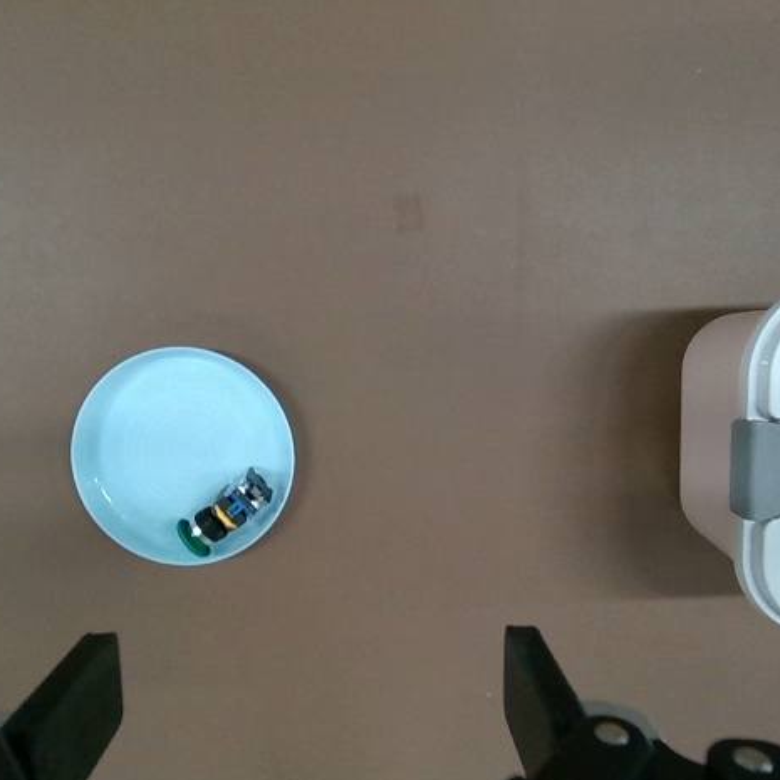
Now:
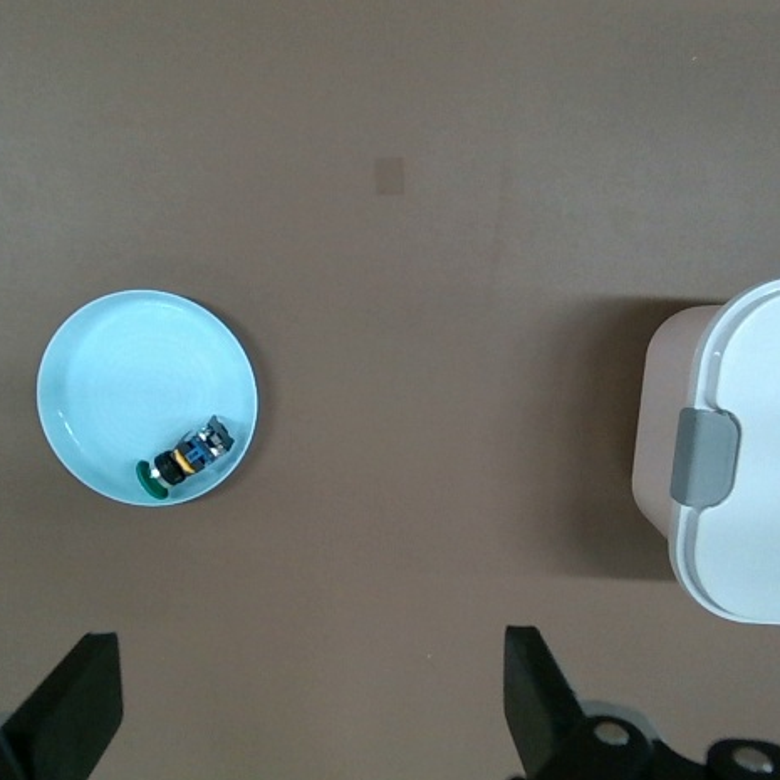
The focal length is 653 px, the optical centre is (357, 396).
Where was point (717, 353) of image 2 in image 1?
[765, 361]
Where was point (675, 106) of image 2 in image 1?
[685, 118]
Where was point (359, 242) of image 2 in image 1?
[383, 280]
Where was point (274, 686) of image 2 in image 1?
[332, 740]
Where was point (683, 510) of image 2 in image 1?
[746, 525]
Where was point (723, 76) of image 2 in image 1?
[730, 85]
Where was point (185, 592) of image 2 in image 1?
[234, 650]
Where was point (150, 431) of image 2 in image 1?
[187, 489]
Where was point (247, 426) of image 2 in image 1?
[285, 475]
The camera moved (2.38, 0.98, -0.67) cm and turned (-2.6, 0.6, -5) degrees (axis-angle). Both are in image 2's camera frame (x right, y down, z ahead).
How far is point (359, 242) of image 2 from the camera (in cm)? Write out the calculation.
Match in image 1: (383, 280)
Lens distortion: small
Corrected for the turn = (383, 280) rotated by (2.6, -0.6, 5) degrees = (388, 252)
Parallax in x = 388 - 359 = 29 px
Pixels from centre = 388 - 357 = 31 px
Depth = (focal length × move right - pixels from centre × move ahead) / parallax = (653 × 2.38 - 31 × (-0.67)) / 29 = (1554.14 - (-20.77)) / 29 = 1574.91 / 29 = 54.3 cm
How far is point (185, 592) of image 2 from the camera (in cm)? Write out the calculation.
Match in image 1: (234, 650)
Lens distortion: small
Corrected for the turn = (234, 650) rotated by (2.6, -0.6, 5) degrees = (209, 605)
Parallax in x = 209 - 185 = 24 px
Pixels from centre = 209 - 357 = -148 px
Depth = (focal length × move right - pixels from centre × move ahead) / parallax = (653 × 2.38 - (-148) × (-0.67)) / 24 = (1554.14 - 99.16) / 24 = 1454.98 / 24 = 60.6 cm
